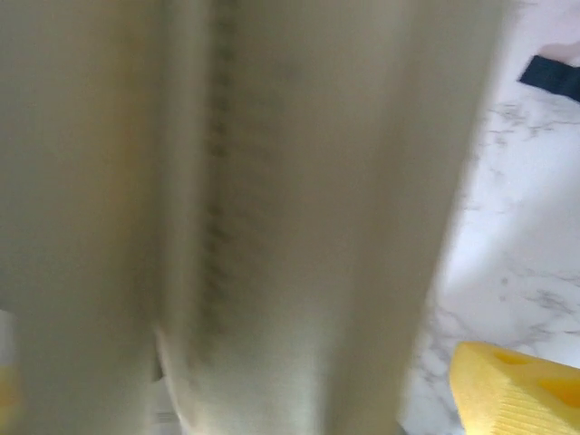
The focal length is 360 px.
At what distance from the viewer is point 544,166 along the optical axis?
0.304 meters

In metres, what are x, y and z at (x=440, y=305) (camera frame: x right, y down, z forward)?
(0.166, 0.094, 0.391)

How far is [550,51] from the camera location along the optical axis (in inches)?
12.45

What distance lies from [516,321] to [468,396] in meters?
0.269

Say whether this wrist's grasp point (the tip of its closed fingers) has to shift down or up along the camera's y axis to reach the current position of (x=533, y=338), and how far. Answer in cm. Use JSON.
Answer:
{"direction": "down", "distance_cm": 6.0}

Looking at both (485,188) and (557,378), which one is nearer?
(557,378)

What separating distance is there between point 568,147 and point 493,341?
7.02 inches

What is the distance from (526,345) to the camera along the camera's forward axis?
0.959 ft

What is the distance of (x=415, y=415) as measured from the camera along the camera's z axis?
0.398 meters

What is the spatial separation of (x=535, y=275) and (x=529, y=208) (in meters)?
0.059

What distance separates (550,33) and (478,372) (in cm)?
36.6

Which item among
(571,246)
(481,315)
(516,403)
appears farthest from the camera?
(481,315)

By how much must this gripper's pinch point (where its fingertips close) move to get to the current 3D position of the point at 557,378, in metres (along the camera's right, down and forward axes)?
(0.052, -0.005, -0.023)

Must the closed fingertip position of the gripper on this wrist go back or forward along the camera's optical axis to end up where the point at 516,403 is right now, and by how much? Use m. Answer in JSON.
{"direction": "back", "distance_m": 0.025}

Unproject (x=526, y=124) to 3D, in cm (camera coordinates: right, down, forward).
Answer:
(21.9, -8.8, 32.6)

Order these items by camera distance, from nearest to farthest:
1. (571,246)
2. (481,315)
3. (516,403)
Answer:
(516,403) < (571,246) < (481,315)

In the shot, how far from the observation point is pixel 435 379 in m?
0.379

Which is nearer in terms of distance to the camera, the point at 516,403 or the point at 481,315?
the point at 516,403

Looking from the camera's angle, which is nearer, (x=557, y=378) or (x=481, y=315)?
(x=557, y=378)

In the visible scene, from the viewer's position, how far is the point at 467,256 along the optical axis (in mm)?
368

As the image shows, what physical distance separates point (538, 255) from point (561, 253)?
0.060ft

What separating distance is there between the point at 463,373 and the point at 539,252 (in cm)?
26.5

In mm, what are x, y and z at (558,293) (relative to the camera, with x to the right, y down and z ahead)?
(210, 57, 276)

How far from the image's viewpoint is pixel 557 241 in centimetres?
28.3

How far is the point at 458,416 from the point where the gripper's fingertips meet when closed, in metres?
0.336

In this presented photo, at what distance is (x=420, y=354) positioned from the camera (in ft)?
1.335

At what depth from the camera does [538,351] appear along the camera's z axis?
0.929 ft
